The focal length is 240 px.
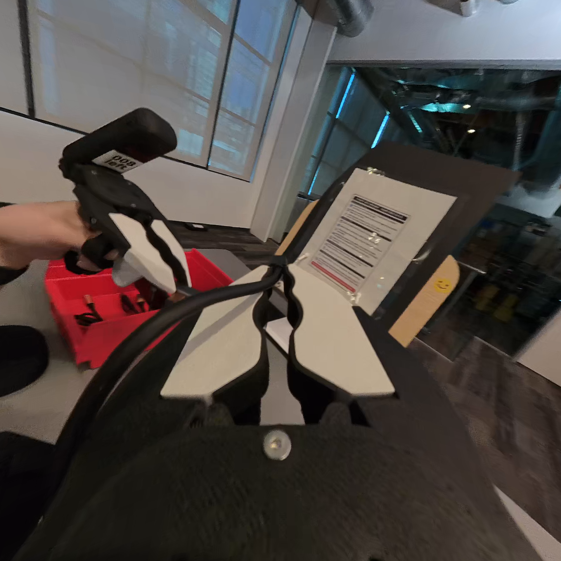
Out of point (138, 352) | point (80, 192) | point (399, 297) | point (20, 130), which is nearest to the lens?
point (138, 352)

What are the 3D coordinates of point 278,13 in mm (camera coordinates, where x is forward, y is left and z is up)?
(2664, 18, 3021)

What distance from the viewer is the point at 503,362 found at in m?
2.793

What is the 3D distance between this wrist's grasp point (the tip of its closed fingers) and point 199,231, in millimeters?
3283

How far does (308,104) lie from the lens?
300.5 centimetres

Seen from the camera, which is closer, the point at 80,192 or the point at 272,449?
the point at 272,449

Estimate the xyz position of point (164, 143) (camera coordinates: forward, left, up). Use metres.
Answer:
(0.235, 0.116, 0.137)

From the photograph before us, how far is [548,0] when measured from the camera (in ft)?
5.607

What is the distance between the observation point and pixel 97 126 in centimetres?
216.5

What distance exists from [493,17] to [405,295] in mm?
3027

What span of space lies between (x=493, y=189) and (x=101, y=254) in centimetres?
60.2

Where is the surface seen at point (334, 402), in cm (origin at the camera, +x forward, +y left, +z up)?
(6.3, -1.4, -3.3)

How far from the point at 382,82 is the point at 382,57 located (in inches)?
60.95

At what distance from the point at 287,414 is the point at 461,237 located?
419 mm

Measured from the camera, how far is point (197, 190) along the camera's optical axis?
303.7 cm

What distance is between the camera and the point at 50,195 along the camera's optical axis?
2154 millimetres

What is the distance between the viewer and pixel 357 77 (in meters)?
3.870

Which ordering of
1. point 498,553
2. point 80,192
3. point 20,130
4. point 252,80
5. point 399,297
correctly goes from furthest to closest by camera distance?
1. point 252,80
2. point 20,130
3. point 399,297
4. point 80,192
5. point 498,553

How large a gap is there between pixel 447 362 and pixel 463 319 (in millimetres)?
1789

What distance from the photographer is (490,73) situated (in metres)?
2.554

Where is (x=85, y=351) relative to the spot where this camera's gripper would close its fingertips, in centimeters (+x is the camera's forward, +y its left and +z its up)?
(19.1, 27.8, -10.8)

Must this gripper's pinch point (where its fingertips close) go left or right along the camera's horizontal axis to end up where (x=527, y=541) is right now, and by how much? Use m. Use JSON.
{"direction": "right", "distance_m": 0.045}

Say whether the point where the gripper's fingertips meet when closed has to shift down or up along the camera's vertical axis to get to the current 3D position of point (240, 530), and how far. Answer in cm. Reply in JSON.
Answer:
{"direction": "down", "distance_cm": 4.9}

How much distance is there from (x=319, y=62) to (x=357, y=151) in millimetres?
2339

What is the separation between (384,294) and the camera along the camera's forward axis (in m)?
0.427

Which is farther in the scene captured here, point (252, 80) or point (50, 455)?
point (252, 80)
